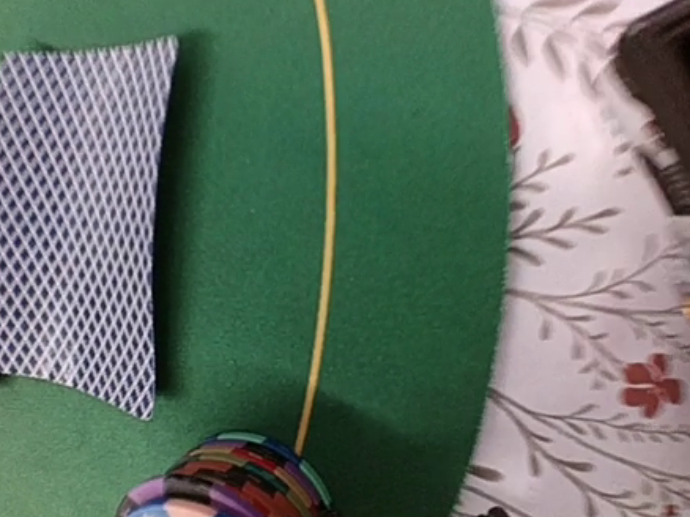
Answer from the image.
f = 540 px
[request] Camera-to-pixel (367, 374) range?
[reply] 4.2 in.
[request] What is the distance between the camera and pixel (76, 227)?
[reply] 4.6 in.
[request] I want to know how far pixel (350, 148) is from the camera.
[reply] 4.2 in.
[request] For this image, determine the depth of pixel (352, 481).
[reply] 4.3 in.
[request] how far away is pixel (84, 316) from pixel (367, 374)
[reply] 2.7 in.
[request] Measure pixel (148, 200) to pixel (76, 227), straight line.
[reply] 0.9 in.
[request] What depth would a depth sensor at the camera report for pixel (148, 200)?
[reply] 4.3 in.
